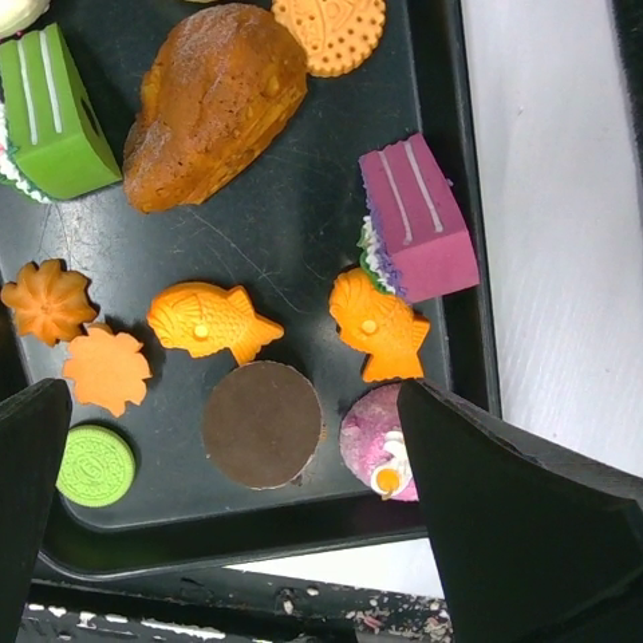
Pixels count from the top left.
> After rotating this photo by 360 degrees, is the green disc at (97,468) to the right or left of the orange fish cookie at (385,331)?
Left
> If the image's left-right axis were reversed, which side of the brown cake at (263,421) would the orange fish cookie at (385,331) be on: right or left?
Left
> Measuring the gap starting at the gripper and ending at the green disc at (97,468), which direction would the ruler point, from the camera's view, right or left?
Left
